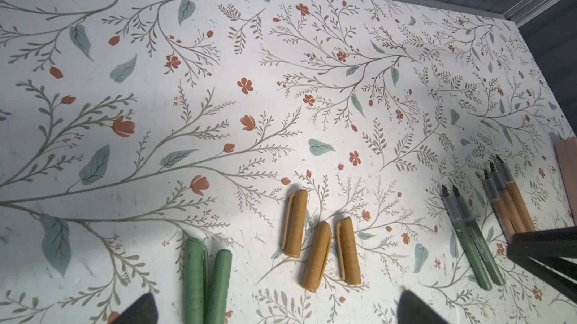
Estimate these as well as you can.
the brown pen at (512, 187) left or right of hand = right
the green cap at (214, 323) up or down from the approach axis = down
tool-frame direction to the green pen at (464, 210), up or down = down
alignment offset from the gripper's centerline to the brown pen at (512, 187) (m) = 0.349 right, 0.097 down
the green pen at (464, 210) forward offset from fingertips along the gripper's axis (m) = 0.183
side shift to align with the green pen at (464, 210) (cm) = 23.5 right
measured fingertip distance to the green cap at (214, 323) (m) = 0.098
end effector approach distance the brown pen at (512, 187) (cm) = 24.2
